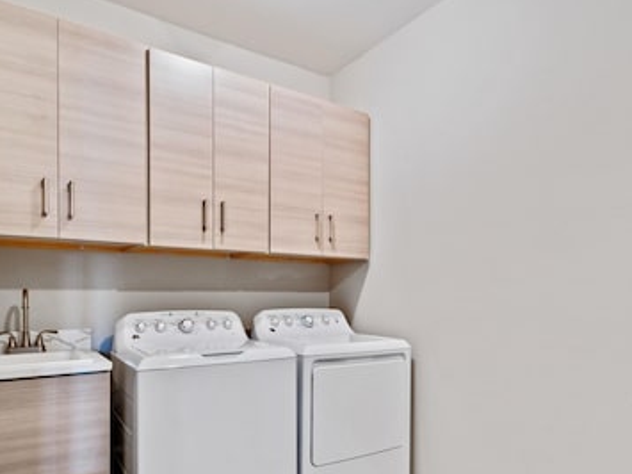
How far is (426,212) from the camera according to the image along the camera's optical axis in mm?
2666

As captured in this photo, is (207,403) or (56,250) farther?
(56,250)

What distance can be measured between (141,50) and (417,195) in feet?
4.98

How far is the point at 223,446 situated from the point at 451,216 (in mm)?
1526

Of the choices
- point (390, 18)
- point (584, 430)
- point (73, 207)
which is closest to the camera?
point (584, 430)

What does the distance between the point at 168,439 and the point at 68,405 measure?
393 mm

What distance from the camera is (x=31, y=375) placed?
1.86 metres

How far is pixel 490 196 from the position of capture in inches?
90.6

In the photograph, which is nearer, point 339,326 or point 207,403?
point 207,403

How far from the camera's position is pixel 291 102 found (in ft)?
9.47

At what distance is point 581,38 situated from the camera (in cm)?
197

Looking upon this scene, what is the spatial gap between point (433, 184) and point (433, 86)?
0.52 m

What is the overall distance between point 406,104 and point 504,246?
1086mm

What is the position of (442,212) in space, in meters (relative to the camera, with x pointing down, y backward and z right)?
(-0.12, -2.56, 0.66)

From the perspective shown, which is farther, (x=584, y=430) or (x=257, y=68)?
(x=257, y=68)

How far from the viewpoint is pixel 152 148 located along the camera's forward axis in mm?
2439

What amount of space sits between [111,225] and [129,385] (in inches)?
28.3

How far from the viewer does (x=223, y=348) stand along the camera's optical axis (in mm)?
2598

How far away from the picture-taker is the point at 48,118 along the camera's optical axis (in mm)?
2229

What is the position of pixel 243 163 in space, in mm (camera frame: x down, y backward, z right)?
(-371, -2681, -369)

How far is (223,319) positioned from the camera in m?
2.72

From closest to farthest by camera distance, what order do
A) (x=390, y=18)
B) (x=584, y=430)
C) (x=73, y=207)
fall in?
(x=584, y=430)
(x=73, y=207)
(x=390, y=18)

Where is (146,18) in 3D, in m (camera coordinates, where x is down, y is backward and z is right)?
(-1.17, -2.95, -0.91)
